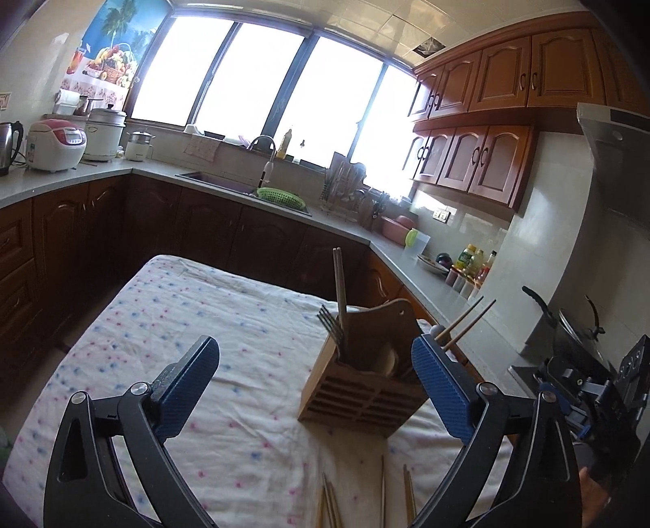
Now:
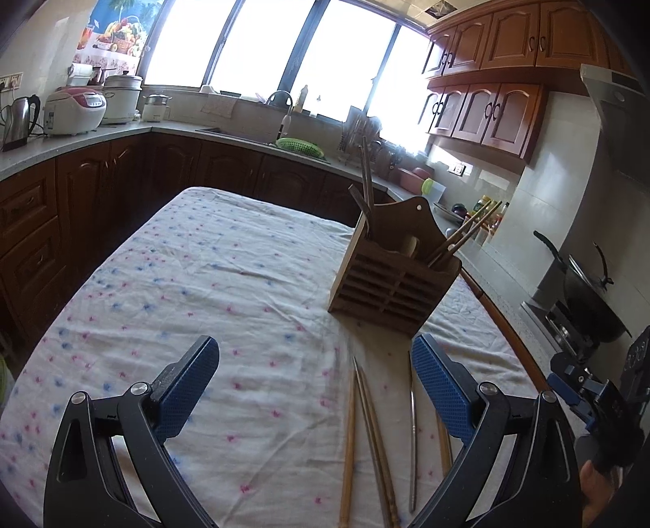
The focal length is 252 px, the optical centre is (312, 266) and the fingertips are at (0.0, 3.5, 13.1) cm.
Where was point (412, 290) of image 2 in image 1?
[388, 403]
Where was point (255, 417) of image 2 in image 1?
out of view
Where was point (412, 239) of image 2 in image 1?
[390, 354]
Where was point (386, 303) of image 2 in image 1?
[359, 414]
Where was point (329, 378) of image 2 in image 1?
[297, 497]
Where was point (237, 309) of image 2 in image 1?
[201, 426]
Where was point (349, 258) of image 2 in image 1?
[320, 374]
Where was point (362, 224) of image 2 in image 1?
[333, 348]
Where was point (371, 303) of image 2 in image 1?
[343, 414]
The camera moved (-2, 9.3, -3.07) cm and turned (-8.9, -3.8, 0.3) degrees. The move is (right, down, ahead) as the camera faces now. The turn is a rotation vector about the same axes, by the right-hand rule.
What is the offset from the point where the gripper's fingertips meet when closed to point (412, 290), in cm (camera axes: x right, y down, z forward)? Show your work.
Same point in image 1: (388, 403)
Lens distortion: too large to triangulate
Depth ≈ 31.2 cm
Right of the camera ≈ 13.2 cm
Down from the camera ≈ 3.2 cm
Offset = (right, down, depth) - fingertips = (13.2, 3.2, 31.2) - (0.0, 3.5, 13.1) = (13.2, -0.3, 18.1) cm
Is that point where the fingertips would close? no
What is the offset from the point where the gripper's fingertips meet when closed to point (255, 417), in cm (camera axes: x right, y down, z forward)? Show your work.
Same point in image 1: out of view, so can't triangulate
Depth ≈ 18.4 cm
Right of the camera ≈ -4.9 cm
Down from the camera ≈ 12.9 cm
Offset = (right, down, depth) - fingertips = (-4.9, 12.9, 18.4) - (0.0, 3.5, 13.1) = (-4.9, 9.4, 5.3) cm
Is that point where the fingertips would close? no
